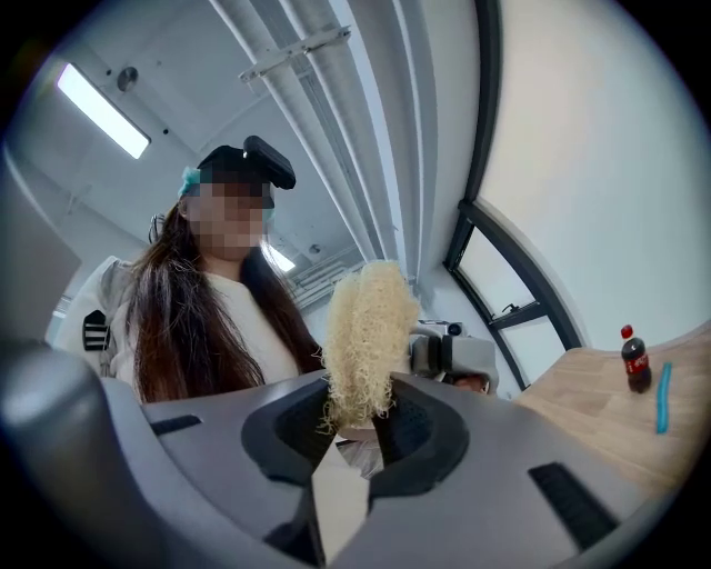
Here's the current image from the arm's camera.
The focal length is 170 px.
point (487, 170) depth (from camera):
74.0 centimeters.
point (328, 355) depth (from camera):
9.1 centimeters.
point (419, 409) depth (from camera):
6.2 centimeters.
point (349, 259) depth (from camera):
321.9 centimeters.
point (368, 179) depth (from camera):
89.0 centimeters.
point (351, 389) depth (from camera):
8.2 centimeters.
